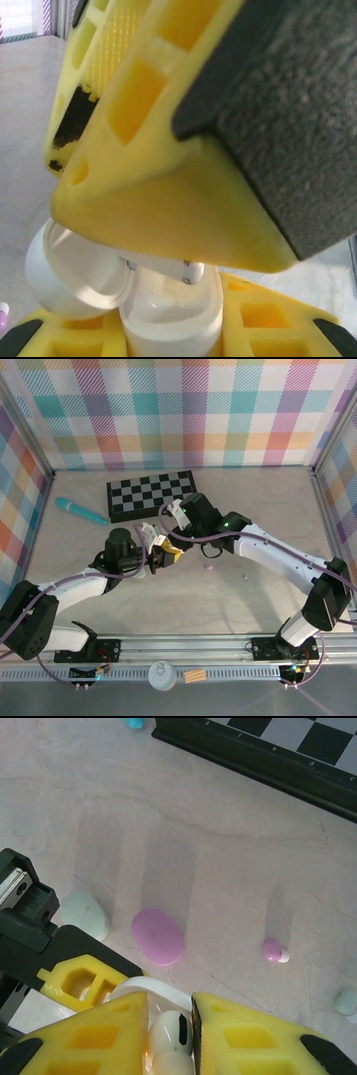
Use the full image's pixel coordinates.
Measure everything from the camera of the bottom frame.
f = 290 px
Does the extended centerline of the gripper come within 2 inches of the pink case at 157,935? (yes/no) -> no
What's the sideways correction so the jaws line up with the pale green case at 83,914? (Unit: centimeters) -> left by 8.6 centimeters
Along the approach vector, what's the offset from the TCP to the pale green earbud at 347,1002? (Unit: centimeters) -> 11.8 centimeters
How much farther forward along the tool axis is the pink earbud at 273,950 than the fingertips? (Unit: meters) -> 0.155 meters
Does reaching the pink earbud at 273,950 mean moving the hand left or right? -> right
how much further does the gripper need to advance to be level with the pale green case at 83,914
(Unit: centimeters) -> 19.2 centimeters
